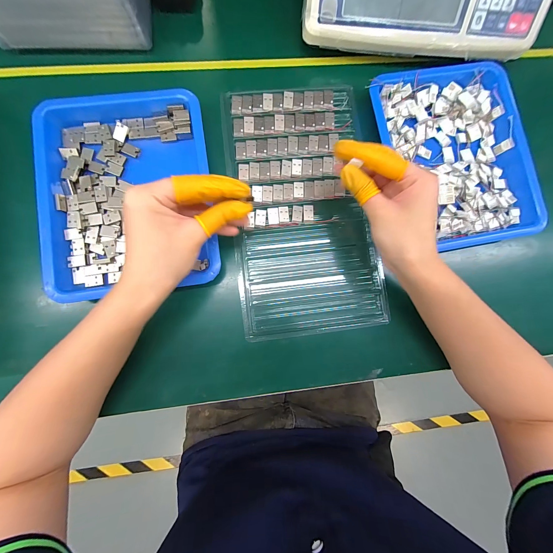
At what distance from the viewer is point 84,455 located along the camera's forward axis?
97.0 centimetres

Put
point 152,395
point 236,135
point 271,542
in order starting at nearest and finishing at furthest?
point 271,542 → point 152,395 → point 236,135

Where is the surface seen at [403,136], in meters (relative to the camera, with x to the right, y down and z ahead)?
(0.155, -0.170, 0.301)

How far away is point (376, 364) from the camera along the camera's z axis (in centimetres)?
28.6

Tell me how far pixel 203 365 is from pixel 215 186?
189mm

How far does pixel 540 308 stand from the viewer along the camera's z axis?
30.3 centimetres

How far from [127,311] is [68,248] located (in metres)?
0.138

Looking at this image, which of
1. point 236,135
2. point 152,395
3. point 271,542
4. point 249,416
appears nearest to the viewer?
point 271,542

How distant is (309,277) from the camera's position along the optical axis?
0.295 meters

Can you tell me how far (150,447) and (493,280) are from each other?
4.605ft

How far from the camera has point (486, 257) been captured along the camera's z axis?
1.009 ft

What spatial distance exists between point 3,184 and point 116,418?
1138mm

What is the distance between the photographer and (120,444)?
1063 mm

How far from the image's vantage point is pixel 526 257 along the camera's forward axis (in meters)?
0.306

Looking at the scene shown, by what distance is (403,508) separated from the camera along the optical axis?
24.6cm

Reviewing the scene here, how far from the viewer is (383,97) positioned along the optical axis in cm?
29.5

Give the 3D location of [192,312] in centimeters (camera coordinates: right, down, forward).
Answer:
(-9.3, 4.0, 27.6)

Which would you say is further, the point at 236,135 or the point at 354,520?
the point at 236,135

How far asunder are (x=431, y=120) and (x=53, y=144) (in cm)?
43.3

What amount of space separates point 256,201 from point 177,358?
19.4 cm

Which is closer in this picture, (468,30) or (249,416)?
(468,30)

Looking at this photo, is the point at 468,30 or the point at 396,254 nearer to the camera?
the point at 396,254

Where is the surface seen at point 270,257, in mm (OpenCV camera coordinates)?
(-7, -22, 288)
